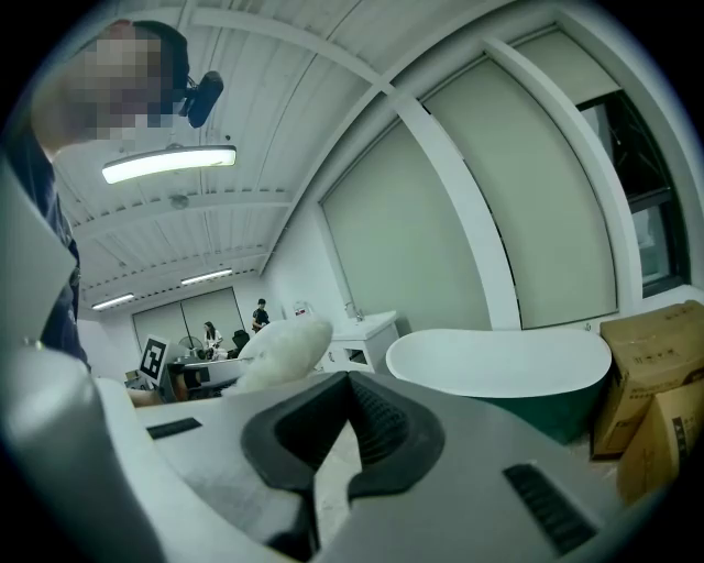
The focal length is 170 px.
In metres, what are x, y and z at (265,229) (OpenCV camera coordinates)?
(-1.687, -1.109, 2.900)

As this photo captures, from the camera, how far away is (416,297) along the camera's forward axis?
58.92 inches

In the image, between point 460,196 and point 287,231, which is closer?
point 460,196

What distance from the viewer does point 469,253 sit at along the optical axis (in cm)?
108.3

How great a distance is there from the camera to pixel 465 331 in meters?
1.057

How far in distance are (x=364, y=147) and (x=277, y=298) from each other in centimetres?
389.7

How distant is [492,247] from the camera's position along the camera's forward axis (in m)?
0.855

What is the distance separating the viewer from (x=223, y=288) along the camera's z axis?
13.427ft

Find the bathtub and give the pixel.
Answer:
(502, 363)

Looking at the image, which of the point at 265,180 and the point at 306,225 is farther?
the point at 306,225

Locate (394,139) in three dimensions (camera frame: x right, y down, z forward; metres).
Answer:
(0.385, -1.386, 1.235)

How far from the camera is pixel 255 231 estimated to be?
2817 millimetres

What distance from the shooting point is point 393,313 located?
1.542m

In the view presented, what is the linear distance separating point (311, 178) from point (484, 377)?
261.1cm

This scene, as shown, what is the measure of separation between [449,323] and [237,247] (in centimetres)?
388.7

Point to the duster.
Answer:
(282,350)

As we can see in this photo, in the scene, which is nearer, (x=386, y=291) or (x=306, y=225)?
(x=386, y=291)

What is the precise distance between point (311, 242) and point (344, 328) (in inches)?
50.75

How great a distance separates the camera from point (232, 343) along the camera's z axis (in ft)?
12.930
